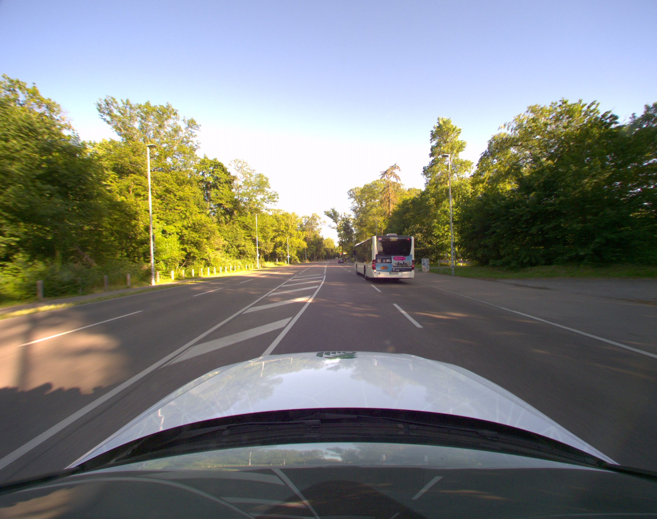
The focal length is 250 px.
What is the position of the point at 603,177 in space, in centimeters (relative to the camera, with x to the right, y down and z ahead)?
(1569, -461, 1428)

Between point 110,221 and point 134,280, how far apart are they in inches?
218

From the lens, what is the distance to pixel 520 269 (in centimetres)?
1886

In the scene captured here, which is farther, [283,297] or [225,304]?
[283,297]

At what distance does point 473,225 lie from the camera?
2458cm

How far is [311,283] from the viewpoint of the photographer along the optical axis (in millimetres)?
14911

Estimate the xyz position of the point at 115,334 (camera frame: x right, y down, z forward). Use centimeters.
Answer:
(-446, 155, 503)

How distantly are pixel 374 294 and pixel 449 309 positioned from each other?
11.5 feet

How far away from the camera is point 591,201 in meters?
15.2

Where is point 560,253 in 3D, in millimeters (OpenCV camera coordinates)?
(16208, -349, 17538)

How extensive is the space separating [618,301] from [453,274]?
41.8 feet

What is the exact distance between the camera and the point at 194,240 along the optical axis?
2635cm

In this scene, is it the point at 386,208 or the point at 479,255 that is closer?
the point at 479,255

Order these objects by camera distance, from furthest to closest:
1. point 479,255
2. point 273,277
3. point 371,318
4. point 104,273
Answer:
point 479,255 > point 273,277 > point 104,273 > point 371,318

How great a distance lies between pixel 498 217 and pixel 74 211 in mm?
31694

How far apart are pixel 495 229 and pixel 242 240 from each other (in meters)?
37.7

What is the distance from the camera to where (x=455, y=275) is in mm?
20440

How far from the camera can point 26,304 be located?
1037 centimetres

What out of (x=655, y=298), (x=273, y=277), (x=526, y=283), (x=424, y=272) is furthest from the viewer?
(x=424, y=272)

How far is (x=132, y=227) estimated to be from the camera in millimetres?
21769

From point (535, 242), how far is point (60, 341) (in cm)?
2722

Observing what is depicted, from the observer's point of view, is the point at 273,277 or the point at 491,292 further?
the point at 273,277

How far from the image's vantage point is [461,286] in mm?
12714
